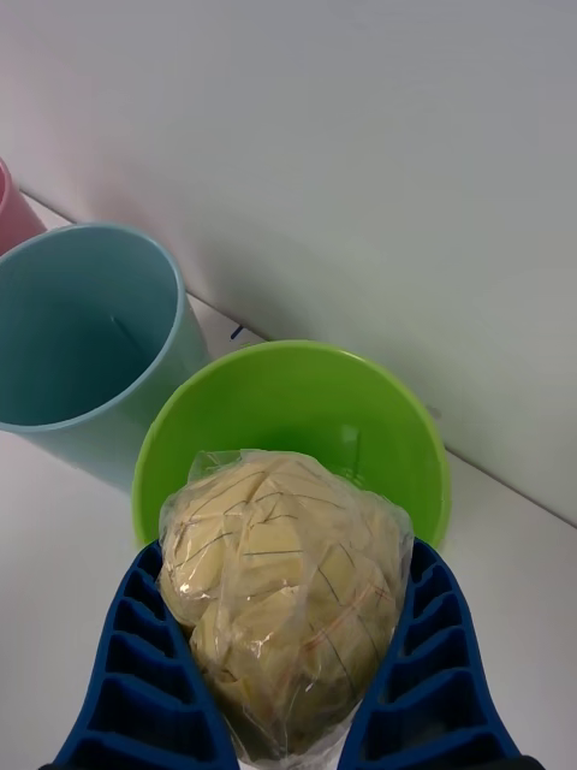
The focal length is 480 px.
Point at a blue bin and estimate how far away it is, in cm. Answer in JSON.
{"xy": [84, 338], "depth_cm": 44.1}
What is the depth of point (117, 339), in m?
0.465
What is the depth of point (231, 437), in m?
0.357
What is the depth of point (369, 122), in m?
0.265
